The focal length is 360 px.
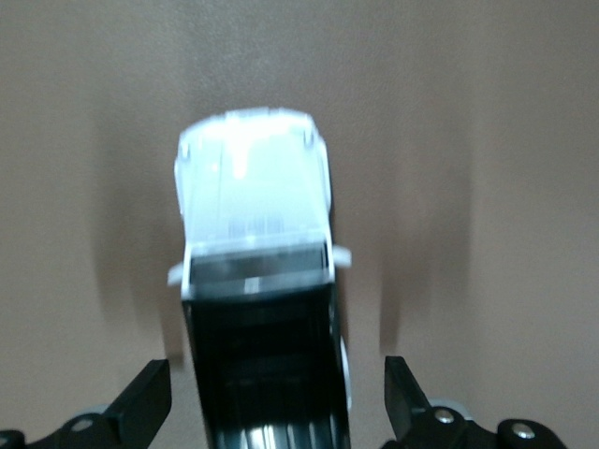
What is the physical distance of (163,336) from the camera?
15.0cm

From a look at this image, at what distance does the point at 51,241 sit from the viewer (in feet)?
0.46

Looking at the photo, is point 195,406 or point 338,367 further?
point 195,406

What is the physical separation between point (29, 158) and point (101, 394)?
100 mm

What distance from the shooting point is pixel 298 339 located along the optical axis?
127 millimetres

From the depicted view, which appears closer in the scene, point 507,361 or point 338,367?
point 338,367

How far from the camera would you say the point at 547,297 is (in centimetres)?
15.5

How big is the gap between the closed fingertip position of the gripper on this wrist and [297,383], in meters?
0.04

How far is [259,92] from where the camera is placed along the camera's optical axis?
137 mm

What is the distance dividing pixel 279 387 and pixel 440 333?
0.242ft

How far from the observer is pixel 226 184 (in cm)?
12.9

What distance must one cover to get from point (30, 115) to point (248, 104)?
0.08m

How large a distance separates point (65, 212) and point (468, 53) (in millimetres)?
167

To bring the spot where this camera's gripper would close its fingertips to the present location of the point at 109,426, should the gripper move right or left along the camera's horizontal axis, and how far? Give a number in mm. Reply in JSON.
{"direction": "left", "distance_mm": 47}

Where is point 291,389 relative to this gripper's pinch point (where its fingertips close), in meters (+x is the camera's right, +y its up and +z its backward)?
(0.006, 0.005, 0.036)

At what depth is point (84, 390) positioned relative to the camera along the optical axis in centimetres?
15.2

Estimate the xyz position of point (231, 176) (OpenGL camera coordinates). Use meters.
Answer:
(-0.025, 0.019, -0.130)

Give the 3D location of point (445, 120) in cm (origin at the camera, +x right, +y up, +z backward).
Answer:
(5.6, 4.3, -14.2)

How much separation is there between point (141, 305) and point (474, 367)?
14.5 centimetres

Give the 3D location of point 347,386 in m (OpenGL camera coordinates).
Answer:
(0.020, -0.069, -0.157)

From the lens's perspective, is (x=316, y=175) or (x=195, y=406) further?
(x=195, y=406)

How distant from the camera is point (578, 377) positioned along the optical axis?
0.16 metres

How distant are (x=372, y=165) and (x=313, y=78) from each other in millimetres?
40

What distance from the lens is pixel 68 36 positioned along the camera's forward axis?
0.13m
